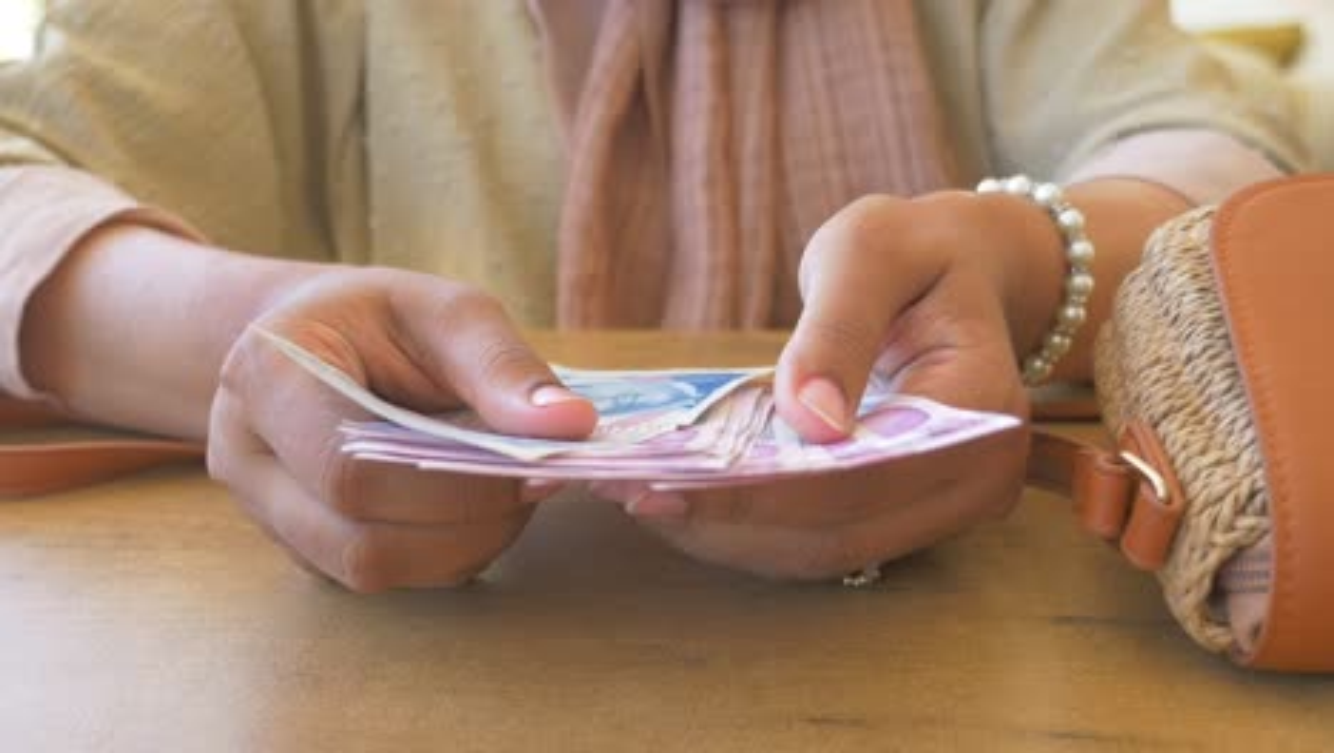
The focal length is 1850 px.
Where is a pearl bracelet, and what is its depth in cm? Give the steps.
Location: (1073, 275)
Edge pixels: (1044, 183), (1050, 375)
Apparent size = sqrt((1050 - 1044)^2 + (375 - 183)^2) = 192 px
Actual size: about 5.9 cm
Depth = focal length * actual size / apparent size = 1850 * 5.9 / 192 = 56.8 cm
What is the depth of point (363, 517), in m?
0.443
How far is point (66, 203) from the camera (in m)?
0.614
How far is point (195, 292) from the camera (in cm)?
56.3
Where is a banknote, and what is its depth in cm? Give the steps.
Location: (654, 432)
Edge pixels: (346, 426), (1013, 426)
Apparent size = 1013 - 346 = 667 px
Actual size: about 15.1 cm
Depth = focal length * actual size / apparent size = 1850 * 15.1 / 667 = 41.9 cm
